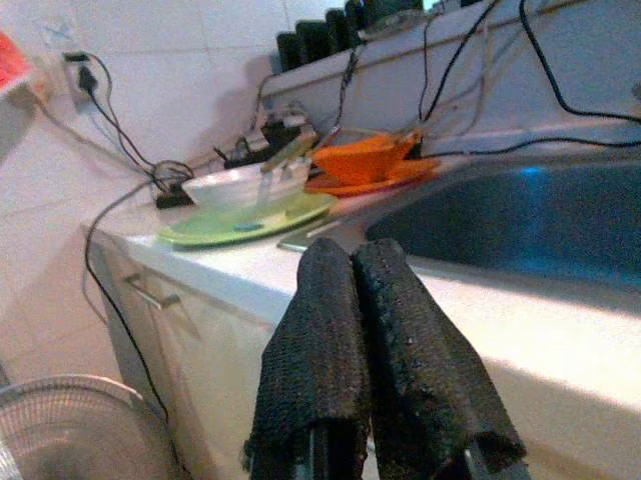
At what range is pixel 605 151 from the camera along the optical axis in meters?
0.52

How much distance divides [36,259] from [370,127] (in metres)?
0.73

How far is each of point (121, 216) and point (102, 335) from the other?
0.28m

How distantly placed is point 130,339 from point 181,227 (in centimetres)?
41.0

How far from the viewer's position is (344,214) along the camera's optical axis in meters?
0.47

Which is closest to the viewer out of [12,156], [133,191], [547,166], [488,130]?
[547,166]

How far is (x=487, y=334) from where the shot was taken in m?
0.19

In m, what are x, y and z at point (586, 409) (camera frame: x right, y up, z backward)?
(0.097, -0.064, -0.145)

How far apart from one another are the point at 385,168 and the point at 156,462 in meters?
0.73

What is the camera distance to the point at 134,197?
0.90 meters

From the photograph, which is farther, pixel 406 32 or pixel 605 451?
pixel 406 32

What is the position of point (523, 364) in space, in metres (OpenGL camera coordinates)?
(0.084, -0.054, -0.165)

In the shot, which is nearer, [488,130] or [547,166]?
[547,166]

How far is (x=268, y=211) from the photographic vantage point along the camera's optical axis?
1.477ft

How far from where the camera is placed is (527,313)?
0.20m

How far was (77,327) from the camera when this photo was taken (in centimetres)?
85.5

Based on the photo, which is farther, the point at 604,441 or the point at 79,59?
the point at 79,59

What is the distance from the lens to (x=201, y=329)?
506 mm

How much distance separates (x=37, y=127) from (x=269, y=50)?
0.58 m

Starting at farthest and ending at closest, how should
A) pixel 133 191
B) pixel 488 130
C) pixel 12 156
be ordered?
pixel 133 191
pixel 12 156
pixel 488 130

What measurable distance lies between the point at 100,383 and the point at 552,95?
37.19 inches

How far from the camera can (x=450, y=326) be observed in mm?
68

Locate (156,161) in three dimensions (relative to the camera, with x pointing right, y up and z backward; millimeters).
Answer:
(-374, 169, -922)
